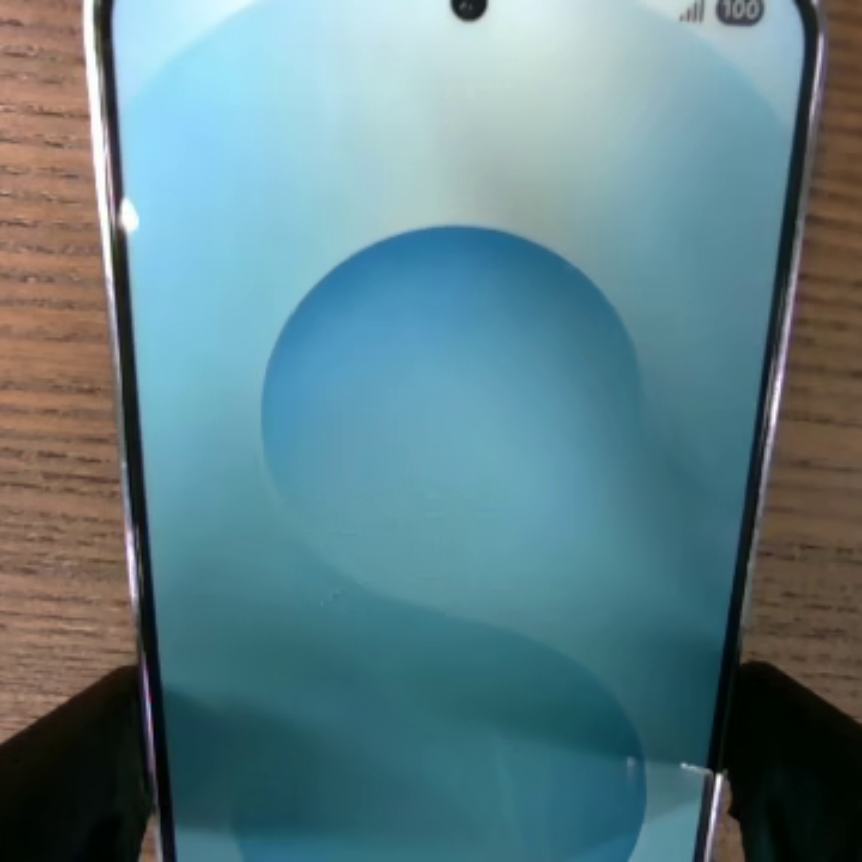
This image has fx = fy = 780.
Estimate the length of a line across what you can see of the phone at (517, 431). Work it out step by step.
True size ≈ 6.7 cm
Endpoints: (123, 431), (772, 431)
Size in pixels = 772 - 123 = 649 px
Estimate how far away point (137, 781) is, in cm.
9.0
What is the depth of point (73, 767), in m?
0.07
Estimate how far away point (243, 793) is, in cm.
8.6
